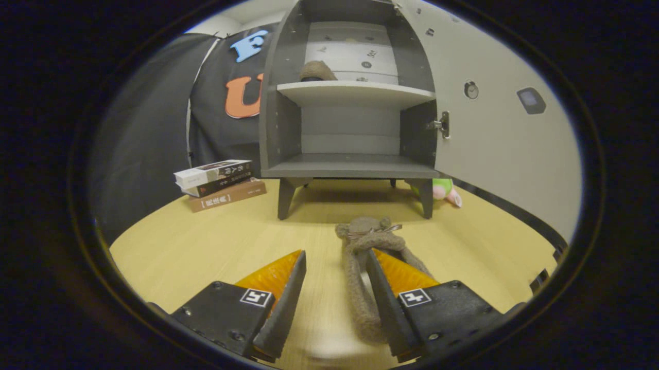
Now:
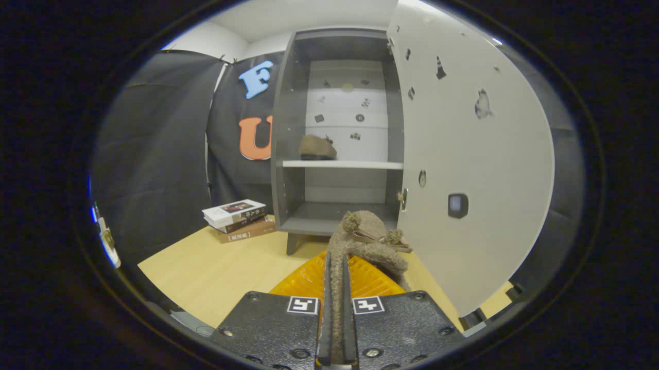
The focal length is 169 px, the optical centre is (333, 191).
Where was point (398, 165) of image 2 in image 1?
[427, 92]
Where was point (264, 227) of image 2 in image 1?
[249, 188]
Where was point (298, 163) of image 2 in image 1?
[298, 84]
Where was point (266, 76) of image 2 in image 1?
[260, 41]
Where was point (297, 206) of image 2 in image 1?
[291, 156]
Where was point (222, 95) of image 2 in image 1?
[211, 64]
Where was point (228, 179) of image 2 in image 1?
[210, 143]
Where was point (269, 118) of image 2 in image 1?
[260, 76]
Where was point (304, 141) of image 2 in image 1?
[307, 65]
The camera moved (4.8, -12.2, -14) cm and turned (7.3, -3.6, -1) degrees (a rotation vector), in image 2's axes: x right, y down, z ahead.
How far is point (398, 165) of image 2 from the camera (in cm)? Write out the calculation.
In image 1: (427, 92)
Lens distortion: too large to triangulate
Estimated depth ≈ 40.4 cm
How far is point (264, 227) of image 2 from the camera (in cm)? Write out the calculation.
In image 1: (249, 188)
Lens distortion: too large to triangulate
Estimated depth ≈ 63.7 cm
